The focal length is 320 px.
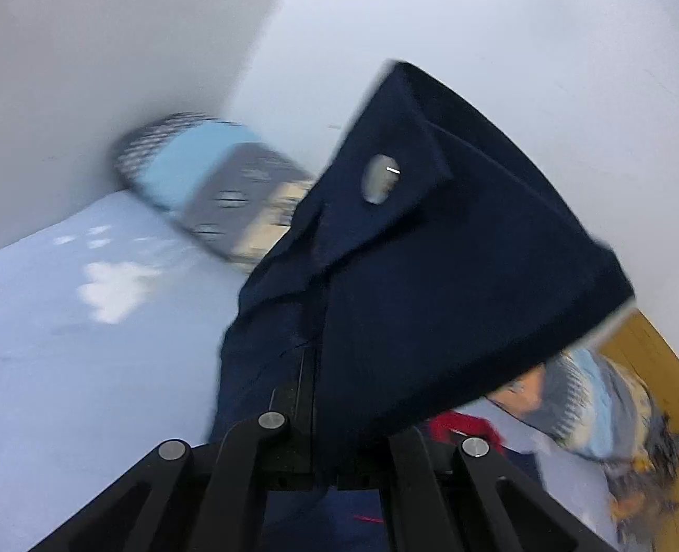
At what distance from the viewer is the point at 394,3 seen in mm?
693

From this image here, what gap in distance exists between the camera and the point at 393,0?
68.7cm

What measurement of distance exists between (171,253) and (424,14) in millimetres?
941

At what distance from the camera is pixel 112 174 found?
54.0cm

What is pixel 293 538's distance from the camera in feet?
0.824

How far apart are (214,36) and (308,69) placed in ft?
1.046

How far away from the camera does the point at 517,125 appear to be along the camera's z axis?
826 millimetres

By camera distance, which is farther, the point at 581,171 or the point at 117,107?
the point at 581,171

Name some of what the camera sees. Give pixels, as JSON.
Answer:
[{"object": "sleeve", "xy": [420, 265]}, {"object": "silver snap button", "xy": [379, 179]}]

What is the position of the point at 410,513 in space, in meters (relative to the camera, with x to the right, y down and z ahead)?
(0.013, 0.043, 0.046)

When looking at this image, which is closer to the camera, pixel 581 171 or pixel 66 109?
pixel 66 109

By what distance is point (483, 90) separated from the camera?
792 millimetres

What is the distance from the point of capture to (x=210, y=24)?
54.4 cm

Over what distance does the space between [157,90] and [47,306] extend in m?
0.517

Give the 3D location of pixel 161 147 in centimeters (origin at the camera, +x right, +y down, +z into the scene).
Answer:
(-32.4, -23.7, 49.4)

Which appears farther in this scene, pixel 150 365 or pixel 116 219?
pixel 116 219

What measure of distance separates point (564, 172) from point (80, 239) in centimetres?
131.5

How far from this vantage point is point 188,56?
55.9cm
